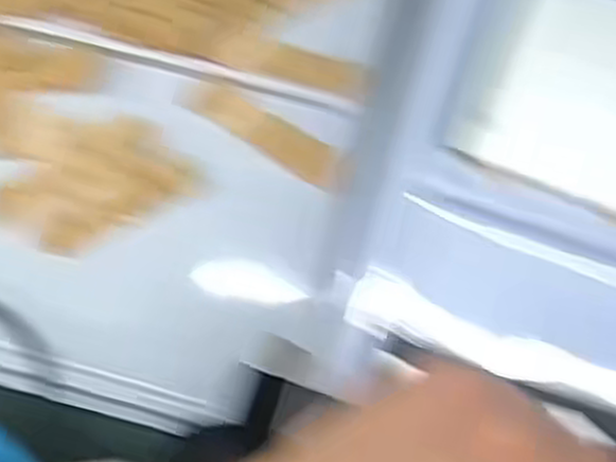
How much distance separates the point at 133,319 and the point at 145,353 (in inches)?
0.65

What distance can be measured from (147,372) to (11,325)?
0.067 m

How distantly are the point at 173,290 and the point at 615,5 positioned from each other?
222 millimetres

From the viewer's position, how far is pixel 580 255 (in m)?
0.336

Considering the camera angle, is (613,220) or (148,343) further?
(148,343)

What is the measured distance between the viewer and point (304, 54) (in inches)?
16.06

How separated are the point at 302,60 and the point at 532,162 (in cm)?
12.5

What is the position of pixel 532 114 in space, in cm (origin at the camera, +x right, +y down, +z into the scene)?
(8.8, -4.7, 34.5)

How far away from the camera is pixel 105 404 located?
1.227ft

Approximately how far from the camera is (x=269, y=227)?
390 mm

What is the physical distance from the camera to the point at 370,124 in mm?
385

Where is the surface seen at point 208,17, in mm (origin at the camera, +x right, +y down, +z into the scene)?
(-51, -108, 413)

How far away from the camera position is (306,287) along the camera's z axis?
1.249ft

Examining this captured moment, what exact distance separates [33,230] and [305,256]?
129 millimetres

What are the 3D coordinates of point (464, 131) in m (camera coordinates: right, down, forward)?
(0.063, -0.042, 0.351)

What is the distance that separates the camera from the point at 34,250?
0.386 m

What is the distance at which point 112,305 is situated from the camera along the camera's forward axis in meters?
0.384

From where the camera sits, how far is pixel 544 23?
13.58 inches

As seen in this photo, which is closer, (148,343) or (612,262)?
(612,262)

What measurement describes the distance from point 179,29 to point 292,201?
4.21 inches
